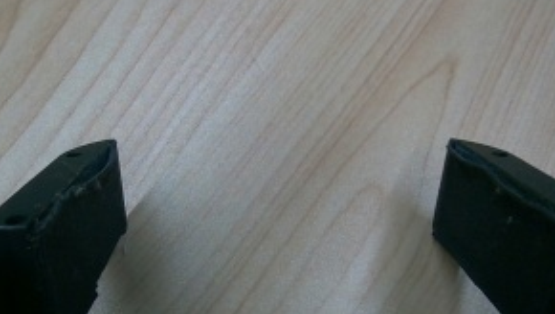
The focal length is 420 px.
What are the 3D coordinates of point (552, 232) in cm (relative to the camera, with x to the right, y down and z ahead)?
(4.2, 1.2, 6.6)

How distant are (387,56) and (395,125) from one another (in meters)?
0.024

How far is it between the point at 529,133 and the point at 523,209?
0.058 m

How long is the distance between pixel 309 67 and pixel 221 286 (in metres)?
0.067

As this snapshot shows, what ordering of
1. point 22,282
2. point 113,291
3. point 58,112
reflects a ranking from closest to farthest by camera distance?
point 22,282 → point 113,291 → point 58,112

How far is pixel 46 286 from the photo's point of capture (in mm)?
61

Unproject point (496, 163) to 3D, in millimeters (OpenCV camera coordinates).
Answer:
(41, 1, 80)

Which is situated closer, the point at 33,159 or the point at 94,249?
the point at 94,249

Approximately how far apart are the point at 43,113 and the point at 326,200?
0.081 meters

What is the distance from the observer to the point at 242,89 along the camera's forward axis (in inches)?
4.72

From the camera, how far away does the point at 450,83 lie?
125mm

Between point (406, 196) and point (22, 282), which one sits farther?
point (406, 196)

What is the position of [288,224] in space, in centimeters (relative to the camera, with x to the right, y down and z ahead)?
(0.2, 1.7, 10.2)

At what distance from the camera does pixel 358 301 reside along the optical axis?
0.311ft

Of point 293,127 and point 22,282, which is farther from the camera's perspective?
point 293,127

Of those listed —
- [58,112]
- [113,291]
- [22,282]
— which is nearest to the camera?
[22,282]

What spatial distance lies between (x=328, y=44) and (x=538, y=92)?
62mm

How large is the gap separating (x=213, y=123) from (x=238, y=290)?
4.5cm

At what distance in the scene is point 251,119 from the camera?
115 millimetres

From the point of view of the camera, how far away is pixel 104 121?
112mm

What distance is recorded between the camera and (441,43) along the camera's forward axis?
0.132 meters

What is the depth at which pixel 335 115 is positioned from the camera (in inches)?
4.63

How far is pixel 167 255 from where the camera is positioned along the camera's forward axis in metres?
0.096
